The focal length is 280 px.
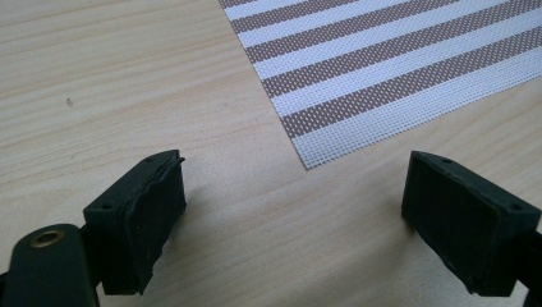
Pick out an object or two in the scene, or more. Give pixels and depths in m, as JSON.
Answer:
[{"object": "striped mat", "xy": [395, 58], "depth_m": 0.137}]

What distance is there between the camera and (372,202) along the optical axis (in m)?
0.103

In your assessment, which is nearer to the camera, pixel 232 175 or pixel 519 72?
pixel 232 175

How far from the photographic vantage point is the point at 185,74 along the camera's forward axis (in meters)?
0.132

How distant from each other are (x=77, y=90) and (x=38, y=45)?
4.1 cm

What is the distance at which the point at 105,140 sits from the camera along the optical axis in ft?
0.379

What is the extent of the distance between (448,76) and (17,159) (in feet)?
0.631

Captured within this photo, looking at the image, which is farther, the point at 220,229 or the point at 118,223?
the point at 220,229

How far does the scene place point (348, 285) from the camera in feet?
0.296

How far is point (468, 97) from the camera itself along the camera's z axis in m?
0.125

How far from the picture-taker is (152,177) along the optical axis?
0.075 metres

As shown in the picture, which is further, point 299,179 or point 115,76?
point 115,76

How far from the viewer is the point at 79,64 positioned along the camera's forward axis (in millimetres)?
135

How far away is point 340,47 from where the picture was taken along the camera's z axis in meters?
0.140

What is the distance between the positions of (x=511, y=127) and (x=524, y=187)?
28 mm

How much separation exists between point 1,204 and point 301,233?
11.1 centimetres

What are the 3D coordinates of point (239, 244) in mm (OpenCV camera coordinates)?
(-11, 32, 96)

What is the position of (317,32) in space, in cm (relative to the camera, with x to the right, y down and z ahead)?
(2.4, -6.3, 14.5)
